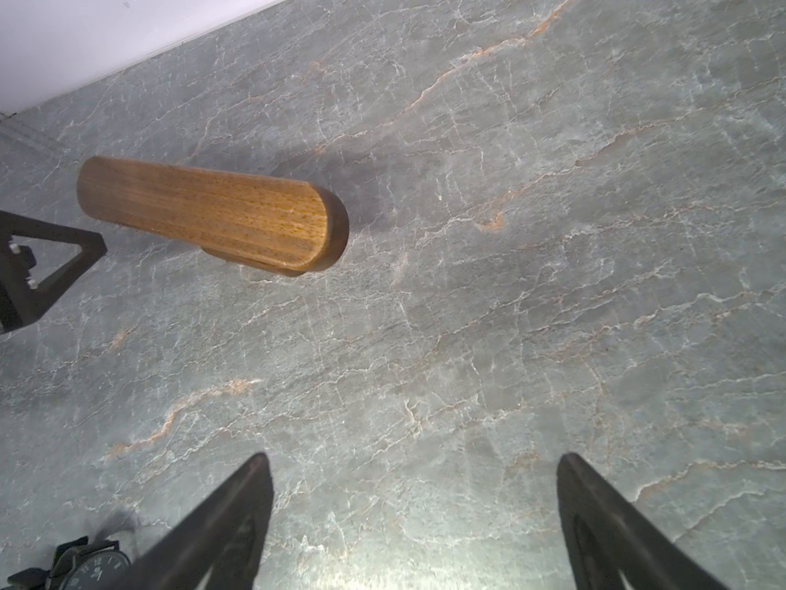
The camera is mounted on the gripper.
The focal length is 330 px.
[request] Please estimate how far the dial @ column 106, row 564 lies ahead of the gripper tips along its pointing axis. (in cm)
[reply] About 7.3cm.
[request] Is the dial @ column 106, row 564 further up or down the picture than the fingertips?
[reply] The dial @ column 106, row 564 is further down in the picture.
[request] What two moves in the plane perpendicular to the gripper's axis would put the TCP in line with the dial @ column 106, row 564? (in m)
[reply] Go 0.234m left and 0.201m down.
